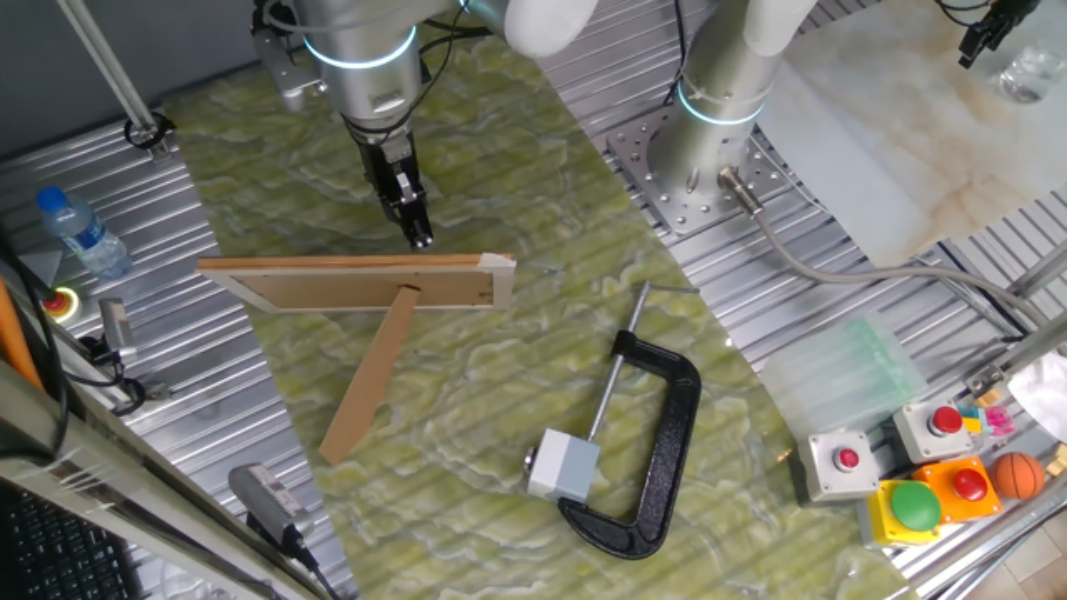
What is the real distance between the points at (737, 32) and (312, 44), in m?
0.53
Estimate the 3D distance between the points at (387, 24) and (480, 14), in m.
0.08
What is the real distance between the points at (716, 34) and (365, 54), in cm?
50.4
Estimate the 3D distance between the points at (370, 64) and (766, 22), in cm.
49.0
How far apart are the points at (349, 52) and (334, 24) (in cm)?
3.2
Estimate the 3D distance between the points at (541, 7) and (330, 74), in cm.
21.0
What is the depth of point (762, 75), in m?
1.01
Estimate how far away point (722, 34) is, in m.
0.97
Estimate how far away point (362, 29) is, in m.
0.64
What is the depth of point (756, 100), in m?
1.05
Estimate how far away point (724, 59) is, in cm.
98.8
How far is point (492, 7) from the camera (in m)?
0.63
